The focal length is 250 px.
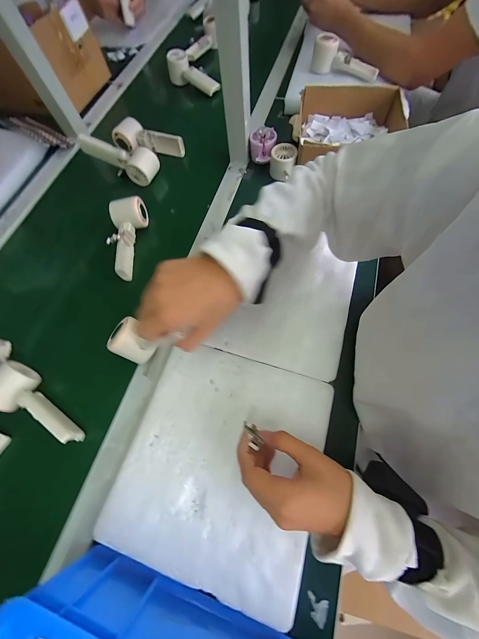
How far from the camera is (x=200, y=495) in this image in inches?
12.62

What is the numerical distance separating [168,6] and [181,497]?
1452 mm

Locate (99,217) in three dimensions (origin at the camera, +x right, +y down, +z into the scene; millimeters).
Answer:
(-385, -279, 689)

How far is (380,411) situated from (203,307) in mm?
250

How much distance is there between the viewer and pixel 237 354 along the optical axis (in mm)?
388

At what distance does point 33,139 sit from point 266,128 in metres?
0.531

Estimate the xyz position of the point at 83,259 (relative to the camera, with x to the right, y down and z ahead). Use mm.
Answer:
(-454, -174, 728)

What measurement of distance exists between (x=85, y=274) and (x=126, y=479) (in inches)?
24.41

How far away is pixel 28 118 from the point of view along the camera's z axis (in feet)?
2.172

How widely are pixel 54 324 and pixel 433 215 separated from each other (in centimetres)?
88.7

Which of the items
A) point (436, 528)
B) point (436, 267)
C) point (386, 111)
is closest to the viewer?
point (436, 267)

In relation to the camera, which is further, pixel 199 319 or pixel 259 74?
pixel 259 74

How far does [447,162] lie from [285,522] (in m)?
0.330

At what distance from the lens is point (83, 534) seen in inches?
12.28

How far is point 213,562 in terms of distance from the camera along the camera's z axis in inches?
11.42

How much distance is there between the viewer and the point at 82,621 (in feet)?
0.664

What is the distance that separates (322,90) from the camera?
54.5cm

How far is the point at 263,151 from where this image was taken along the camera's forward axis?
525 millimetres

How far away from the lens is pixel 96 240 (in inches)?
28.24

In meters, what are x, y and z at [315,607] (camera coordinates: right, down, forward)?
(0.084, 0.320, 0.279)

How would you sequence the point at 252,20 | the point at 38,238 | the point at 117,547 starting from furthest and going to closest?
the point at 252,20
the point at 38,238
the point at 117,547

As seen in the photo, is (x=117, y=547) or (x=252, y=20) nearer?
(x=117, y=547)

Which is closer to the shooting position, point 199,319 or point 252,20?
point 199,319
